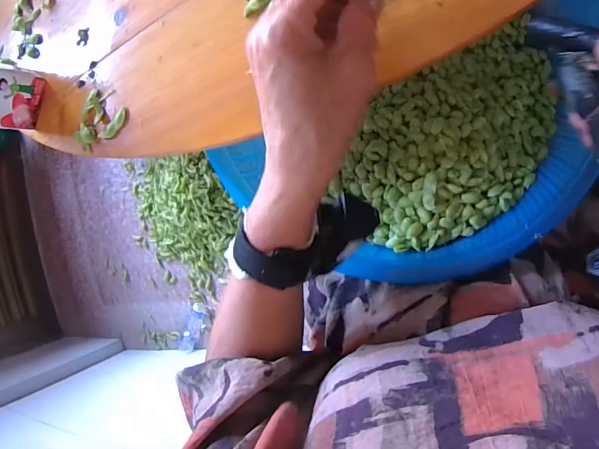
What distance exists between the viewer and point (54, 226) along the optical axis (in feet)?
4.92

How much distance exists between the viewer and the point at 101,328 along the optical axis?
4.837ft

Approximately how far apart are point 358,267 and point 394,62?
7.86 inches

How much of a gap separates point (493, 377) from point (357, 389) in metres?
0.09

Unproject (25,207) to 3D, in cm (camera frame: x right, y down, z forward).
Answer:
(-111.5, -0.6, 149.2)

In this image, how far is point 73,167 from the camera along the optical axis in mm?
1420

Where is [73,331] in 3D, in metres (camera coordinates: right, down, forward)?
(-0.919, 0.465, 1.541)

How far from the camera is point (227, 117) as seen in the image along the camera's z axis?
33.1cm

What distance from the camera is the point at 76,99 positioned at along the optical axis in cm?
38.7

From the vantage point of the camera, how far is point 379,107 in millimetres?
400

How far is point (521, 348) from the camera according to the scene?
0.821ft

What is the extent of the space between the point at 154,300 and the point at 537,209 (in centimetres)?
123.9

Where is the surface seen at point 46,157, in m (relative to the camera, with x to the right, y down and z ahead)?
(-1.029, -0.207, 1.503)

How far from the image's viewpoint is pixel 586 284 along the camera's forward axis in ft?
1.00

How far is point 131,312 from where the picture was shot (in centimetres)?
138.2
